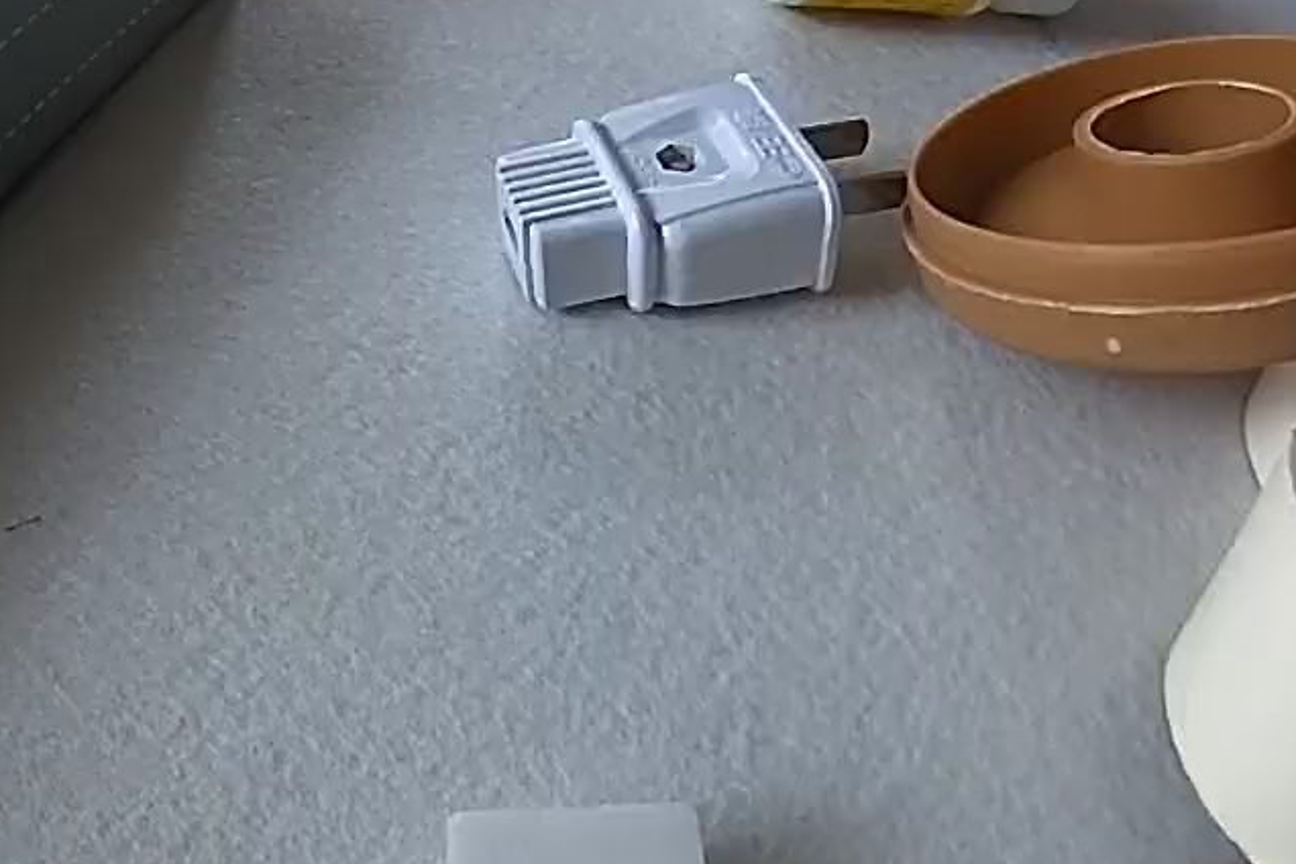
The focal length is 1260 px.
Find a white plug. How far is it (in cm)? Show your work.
Location: (697, 194)
Endpoints: (502, 216), (840, 175)
Apparent size = √((840 - 502)² + (216 - 175)²) = 340 px
Physical size ≈ 4.4 cm
Distance from the camera = focal length · physical size / apparent size = 1260 · 4.4 / 340 = 16.3 cm
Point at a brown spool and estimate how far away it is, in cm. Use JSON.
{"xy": [1219, 204], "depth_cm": 12.9}
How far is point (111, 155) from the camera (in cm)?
18.7
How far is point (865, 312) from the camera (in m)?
0.165
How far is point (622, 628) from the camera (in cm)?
13.5
